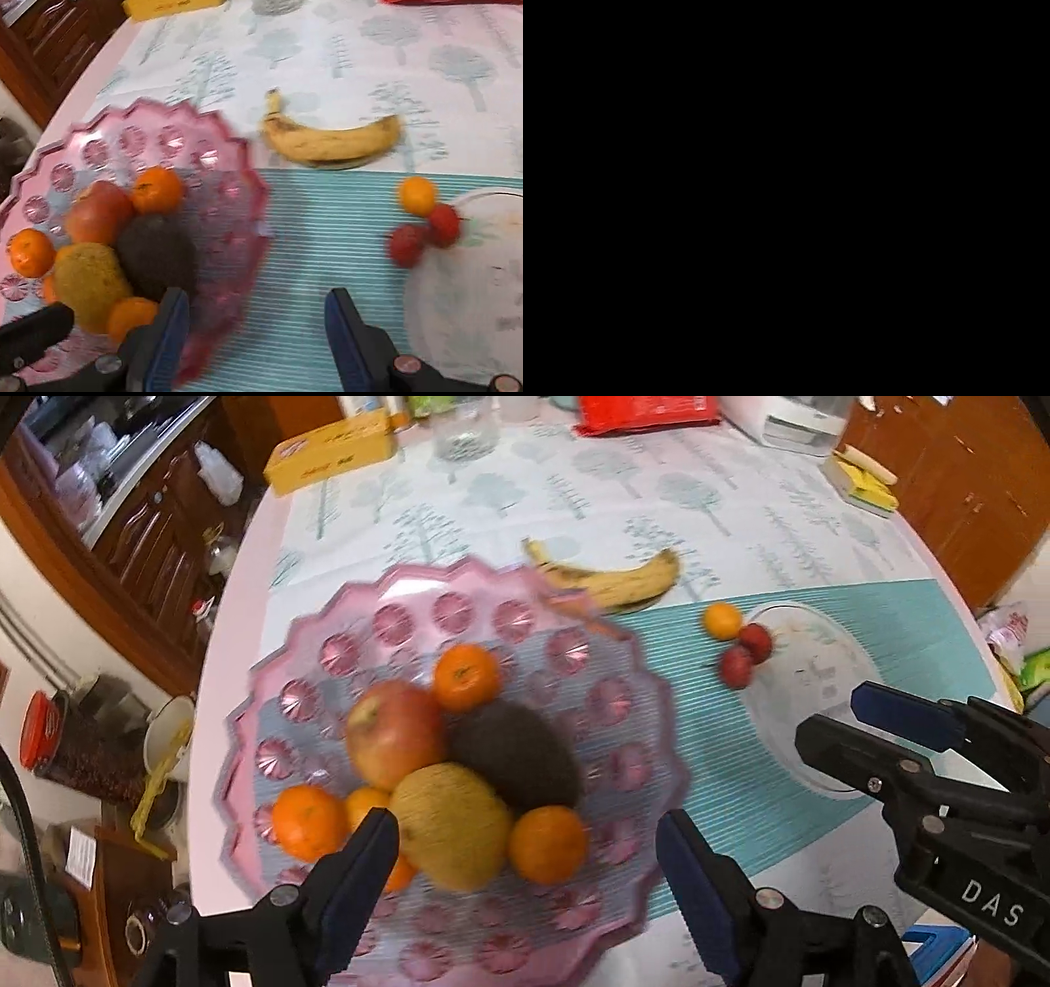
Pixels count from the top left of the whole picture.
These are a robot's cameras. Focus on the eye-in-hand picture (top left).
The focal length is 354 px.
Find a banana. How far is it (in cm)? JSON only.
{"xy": [333, 142], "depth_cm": 29.5}
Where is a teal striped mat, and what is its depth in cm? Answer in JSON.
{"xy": [313, 212], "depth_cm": 29.9}
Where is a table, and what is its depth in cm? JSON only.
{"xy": [515, 85], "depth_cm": 33.2}
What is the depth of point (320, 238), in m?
0.28
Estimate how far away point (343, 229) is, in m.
0.28
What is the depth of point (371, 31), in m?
0.42
